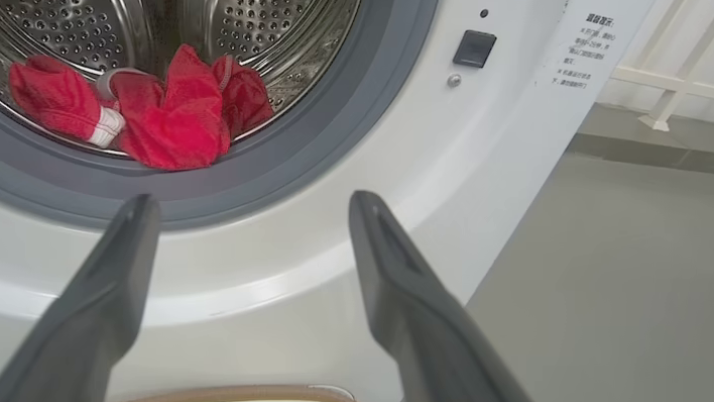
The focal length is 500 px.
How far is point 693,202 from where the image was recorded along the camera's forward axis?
136.8 cm

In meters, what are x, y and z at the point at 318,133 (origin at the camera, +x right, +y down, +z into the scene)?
(-0.025, -0.043, 0.324)

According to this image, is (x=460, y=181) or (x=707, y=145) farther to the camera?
(x=707, y=145)

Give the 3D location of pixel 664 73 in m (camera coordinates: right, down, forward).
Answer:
(0.883, -0.377, 1.576)

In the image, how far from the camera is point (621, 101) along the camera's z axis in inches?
65.01

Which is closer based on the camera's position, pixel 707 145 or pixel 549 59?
pixel 549 59

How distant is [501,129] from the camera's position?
1.130 ft

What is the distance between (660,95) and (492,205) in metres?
1.49

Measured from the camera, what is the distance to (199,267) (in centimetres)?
36.6

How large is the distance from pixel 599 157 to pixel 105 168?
4.503 feet

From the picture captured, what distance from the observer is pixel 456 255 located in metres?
0.41

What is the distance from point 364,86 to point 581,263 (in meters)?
0.82

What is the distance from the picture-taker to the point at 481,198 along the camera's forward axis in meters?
0.38

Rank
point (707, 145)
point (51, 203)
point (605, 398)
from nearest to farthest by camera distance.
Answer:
point (51, 203), point (605, 398), point (707, 145)

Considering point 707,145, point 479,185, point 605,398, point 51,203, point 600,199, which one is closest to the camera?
point 51,203

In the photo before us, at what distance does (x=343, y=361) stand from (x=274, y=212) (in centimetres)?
18.3

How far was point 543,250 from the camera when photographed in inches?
39.55

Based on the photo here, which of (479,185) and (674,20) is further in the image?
(674,20)

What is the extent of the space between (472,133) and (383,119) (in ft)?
0.21

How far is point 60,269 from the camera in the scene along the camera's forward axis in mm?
326

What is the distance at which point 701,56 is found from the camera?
60.06 inches

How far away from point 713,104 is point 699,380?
1.15 m

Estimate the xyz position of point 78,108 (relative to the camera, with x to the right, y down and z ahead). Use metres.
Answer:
(-0.199, -0.064, 0.320)
